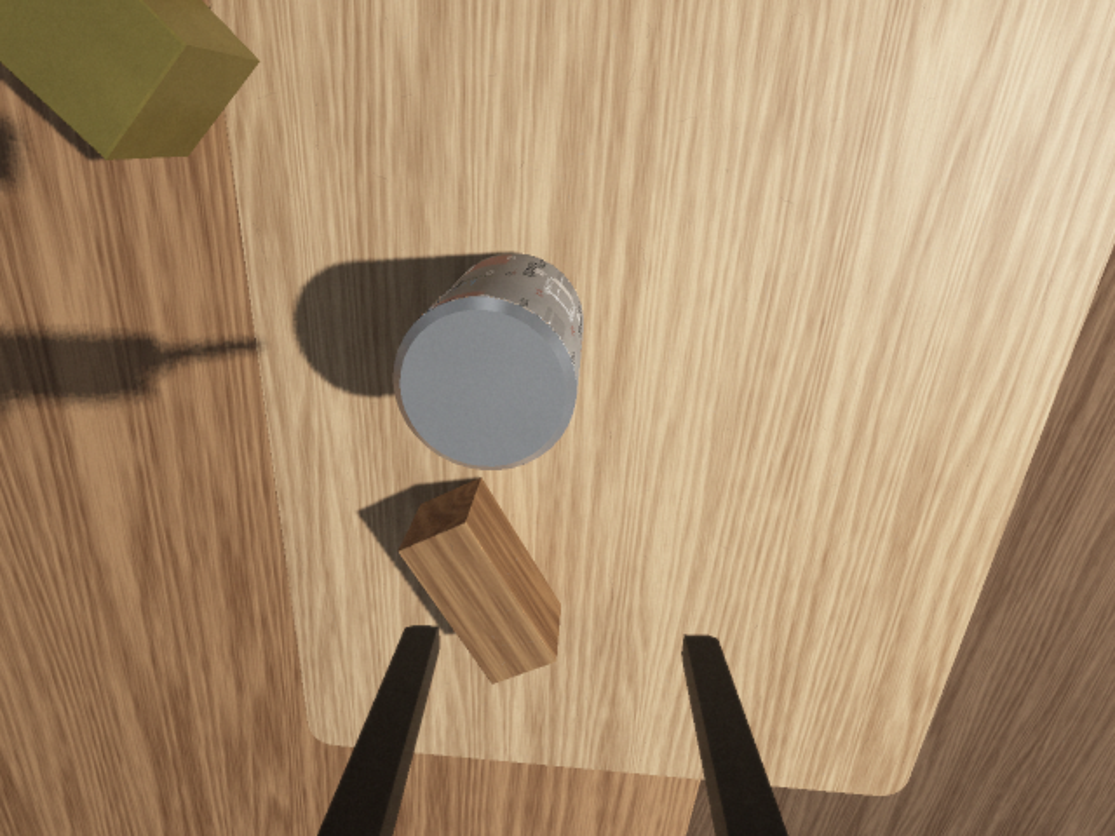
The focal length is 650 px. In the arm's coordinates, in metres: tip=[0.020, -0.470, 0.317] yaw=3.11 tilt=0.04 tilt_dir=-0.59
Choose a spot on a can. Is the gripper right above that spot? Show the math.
Can: pixel (493, 364)
Where the gripper would land: (587, 312)
Error right in the picture ≈ -0.034 m
Error up in the picture ≈ 0.006 m (measured parallel to the ground, though from here the point appears below the landing spot)
Picture right, in the arm's axes = (cos(yaw), sin(yaw)) = (cos(3.11), sin(3.11)) = (-1.000, 0.032)
Picture up, in the arm's axes = (-sin(yaw), cos(yaw)) = (-0.032, -1.000)
Move = error right * picture right + error up * picture up = -0.034 * (-1.000, 0.032) + 0.006 * (-0.032, -1.000) = (0.034, -0.007) m
Goal = tip + move = (0.020, -0.470) + (0.034, -0.007) = (0.054, -0.477) m
Distance to move = sqrt(0.034^2 + (-0.007)^2) = 0.035 m
Lined up (within 0.02 m)? 0.035 >= 0.02, so no
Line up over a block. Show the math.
Block: pixel (483, 580)
Where the gripper would land: (587, 312)
Error right in the picture ≈ -0.052 m
Error up in the picture ≈ -0.142 m
Picture right, in the arm's axes = (cos(yaw), sin(yaw)) = (cos(3.11), sin(3.11)) = (-1.000, 0.032)
Picture up, in the arm's axes = (-sin(yaw), cos(yaw)) = (-0.032, -1.000)
Move = error right * picture right + error up * picture up = -0.052 * (-1.000, 0.032) + (-0.142) * (-0.032, -1.000) = (0.057, 0.140) m
Goal = tip + move = (0.020, -0.470) + (0.057, 0.140) = (0.077, -0.330) m
Distance to move = sqrt(0.057^2 + 0.140^2) = 0.151 m
Lined up to begin with (within 0.02 m)? 0.151 >= 0.02, so no
